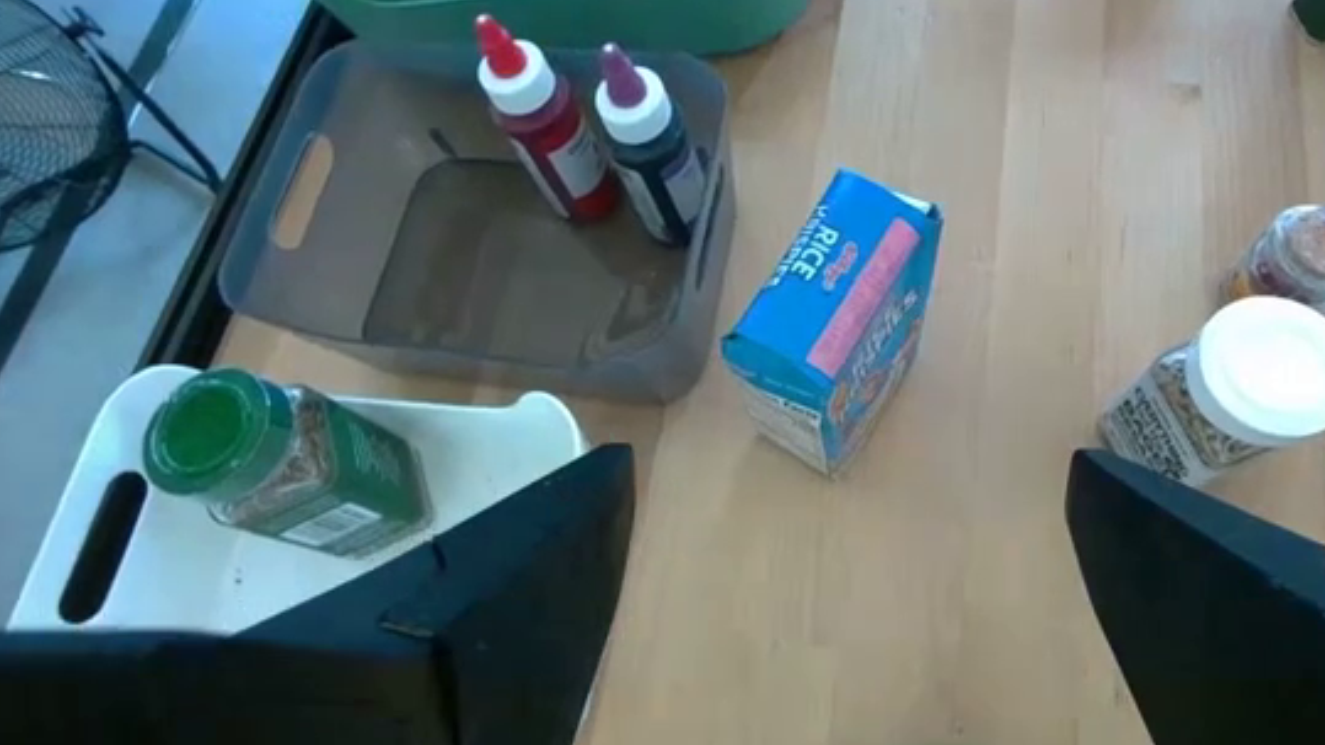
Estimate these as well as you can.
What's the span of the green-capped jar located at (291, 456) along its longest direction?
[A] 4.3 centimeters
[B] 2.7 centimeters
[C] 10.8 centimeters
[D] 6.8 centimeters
C
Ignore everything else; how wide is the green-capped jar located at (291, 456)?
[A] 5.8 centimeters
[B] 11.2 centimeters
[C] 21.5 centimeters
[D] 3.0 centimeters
A
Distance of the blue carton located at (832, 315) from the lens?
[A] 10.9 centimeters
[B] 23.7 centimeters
B
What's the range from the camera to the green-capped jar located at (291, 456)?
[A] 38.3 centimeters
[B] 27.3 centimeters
B
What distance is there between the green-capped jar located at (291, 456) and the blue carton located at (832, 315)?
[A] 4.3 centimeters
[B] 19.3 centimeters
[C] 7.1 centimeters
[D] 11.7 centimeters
B
